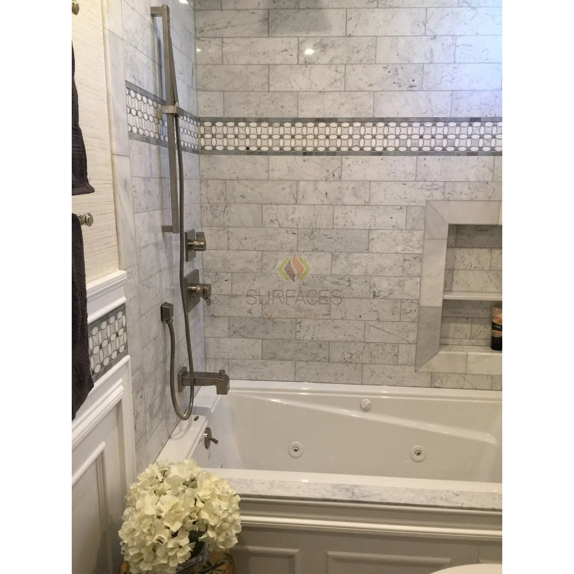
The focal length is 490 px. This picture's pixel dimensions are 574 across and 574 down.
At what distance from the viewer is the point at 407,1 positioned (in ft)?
7.50

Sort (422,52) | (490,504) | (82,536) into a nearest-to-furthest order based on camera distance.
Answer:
(82,536) → (490,504) → (422,52)

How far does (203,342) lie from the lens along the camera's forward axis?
2.69m

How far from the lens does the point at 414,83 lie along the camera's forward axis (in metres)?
2.35

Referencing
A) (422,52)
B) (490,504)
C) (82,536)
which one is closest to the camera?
(82,536)

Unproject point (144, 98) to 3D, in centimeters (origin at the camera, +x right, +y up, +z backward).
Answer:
(-50, 66, -170)

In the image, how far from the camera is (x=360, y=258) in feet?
8.35

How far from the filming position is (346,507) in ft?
5.71

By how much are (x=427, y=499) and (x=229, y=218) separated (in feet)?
5.28

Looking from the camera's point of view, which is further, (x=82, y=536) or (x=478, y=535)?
(x=478, y=535)

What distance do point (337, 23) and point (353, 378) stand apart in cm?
181

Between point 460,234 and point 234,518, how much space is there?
6.17 ft

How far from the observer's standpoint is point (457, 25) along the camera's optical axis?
2291 mm

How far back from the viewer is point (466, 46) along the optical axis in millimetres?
2307

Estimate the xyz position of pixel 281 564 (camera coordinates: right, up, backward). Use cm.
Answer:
(-2, -104, -181)

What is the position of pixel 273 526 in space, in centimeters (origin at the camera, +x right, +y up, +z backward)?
(-5, -88, -178)

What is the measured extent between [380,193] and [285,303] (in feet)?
2.50

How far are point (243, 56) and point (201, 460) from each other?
1925 millimetres

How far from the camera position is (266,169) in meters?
2.49

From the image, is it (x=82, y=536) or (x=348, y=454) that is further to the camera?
(x=348, y=454)

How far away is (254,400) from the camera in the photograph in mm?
2629

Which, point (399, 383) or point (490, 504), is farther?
point (399, 383)

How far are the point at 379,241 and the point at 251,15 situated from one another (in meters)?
1.27
